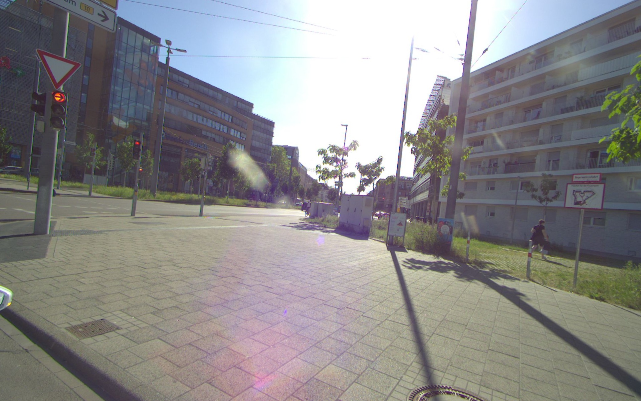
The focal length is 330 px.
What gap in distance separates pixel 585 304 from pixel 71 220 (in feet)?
46.1

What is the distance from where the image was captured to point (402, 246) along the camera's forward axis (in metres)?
12.5

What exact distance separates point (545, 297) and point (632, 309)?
1713 millimetres

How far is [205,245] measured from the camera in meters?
8.37

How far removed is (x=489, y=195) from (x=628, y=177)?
46.6 ft

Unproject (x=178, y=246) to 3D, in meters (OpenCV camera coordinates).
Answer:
(-3.45, 0.84, 7.91)

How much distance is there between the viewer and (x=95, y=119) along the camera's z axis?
6081cm

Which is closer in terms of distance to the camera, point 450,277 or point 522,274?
point 450,277

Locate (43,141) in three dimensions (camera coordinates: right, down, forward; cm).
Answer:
(-4247, -1004, 5026)

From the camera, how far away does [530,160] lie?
3711 cm

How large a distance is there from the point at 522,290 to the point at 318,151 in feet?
60.8

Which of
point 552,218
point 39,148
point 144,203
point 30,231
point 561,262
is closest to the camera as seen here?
point 30,231

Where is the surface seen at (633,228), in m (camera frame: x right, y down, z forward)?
(26.20, 1.52, 27.74)

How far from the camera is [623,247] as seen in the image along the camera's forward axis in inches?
1106

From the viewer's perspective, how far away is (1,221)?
9298mm

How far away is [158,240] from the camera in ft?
27.8

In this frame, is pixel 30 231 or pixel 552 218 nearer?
pixel 30 231

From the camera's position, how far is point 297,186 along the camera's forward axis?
58.1 meters

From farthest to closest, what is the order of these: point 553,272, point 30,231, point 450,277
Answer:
point 553,272 → point 30,231 → point 450,277

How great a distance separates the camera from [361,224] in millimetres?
16448

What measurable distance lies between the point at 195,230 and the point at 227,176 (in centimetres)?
2518

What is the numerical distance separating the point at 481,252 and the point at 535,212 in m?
26.6

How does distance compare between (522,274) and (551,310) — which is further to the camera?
(522,274)
